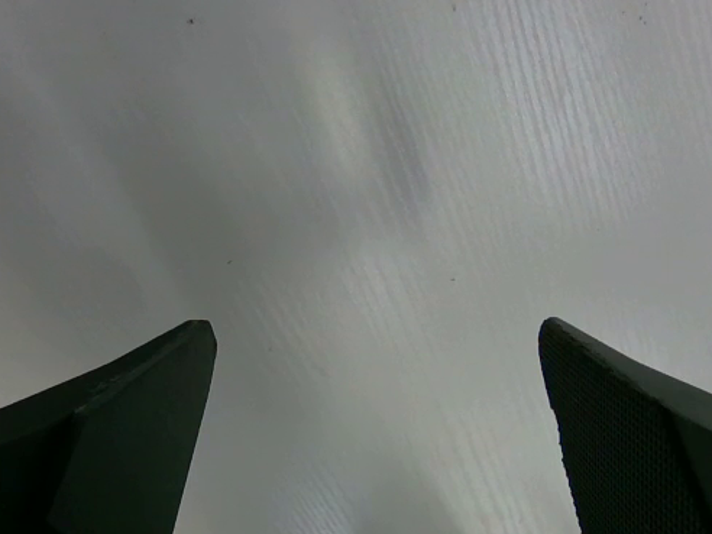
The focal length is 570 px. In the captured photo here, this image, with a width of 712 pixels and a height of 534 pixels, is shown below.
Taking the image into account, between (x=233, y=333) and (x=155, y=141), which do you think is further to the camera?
(x=233, y=333)

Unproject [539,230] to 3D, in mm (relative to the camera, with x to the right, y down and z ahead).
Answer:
(72, -14, 220)

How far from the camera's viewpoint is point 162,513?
11.7cm

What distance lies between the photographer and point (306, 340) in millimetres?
220

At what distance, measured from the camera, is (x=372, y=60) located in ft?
0.620

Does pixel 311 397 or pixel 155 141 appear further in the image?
pixel 311 397

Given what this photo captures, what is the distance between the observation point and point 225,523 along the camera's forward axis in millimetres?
243

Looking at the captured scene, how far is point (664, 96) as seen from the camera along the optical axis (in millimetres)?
210

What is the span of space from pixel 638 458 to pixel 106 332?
0.587 feet

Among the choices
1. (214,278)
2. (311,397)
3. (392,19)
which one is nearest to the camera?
(392,19)

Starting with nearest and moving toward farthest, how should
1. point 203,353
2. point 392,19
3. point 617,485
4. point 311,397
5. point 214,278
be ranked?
point 617,485 < point 203,353 < point 392,19 < point 214,278 < point 311,397

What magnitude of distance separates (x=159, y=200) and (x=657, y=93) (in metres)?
0.187

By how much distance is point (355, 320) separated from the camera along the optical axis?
0.724ft

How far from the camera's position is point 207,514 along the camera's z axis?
24.0 centimetres

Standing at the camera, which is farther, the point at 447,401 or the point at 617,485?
the point at 447,401

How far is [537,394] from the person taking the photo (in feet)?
0.811

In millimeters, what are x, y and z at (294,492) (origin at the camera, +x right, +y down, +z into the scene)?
(-26, 97, 243)

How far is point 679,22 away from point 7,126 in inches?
9.19

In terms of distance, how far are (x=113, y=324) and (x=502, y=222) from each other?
150 mm

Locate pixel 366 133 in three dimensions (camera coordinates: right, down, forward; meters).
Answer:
(0.004, -0.046, 0.197)

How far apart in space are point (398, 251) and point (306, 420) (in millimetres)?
80

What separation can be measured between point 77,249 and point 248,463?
0.109m

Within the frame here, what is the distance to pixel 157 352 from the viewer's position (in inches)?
4.67
